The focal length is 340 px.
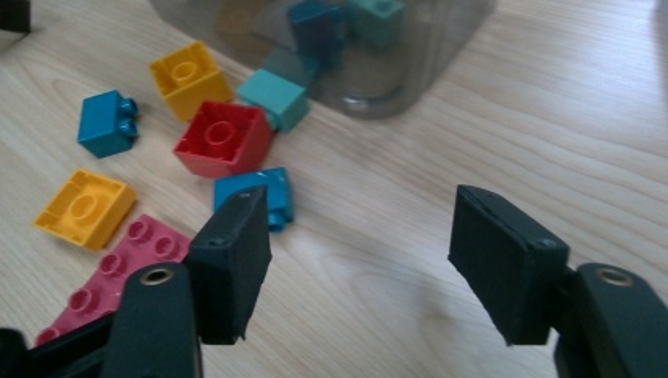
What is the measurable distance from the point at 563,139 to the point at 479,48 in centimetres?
6.9

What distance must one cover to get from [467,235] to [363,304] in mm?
56

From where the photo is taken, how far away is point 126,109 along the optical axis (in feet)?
0.604

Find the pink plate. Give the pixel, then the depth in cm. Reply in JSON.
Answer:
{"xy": [118, 271], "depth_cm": 13.7}

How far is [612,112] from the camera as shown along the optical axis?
15.8cm

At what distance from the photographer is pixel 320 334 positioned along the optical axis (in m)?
0.126

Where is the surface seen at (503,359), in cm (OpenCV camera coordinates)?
(5.8, 5.8, 11.5)

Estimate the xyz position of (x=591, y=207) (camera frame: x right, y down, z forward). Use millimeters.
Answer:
(104, 7, 137)

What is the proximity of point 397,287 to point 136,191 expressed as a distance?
133mm

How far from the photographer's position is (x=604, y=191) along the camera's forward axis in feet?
0.458

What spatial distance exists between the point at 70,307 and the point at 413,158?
152mm

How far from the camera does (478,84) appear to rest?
176 mm

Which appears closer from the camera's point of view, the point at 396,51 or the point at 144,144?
the point at 396,51

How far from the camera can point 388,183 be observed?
0.154 m

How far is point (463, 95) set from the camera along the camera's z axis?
0.568 feet

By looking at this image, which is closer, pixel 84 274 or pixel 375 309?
pixel 375 309

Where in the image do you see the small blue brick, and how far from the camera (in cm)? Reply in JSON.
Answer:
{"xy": [276, 188], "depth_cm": 14.2}

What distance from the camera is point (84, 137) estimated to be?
171mm

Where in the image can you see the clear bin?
[408, 70]

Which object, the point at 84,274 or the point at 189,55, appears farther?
the point at 189,55
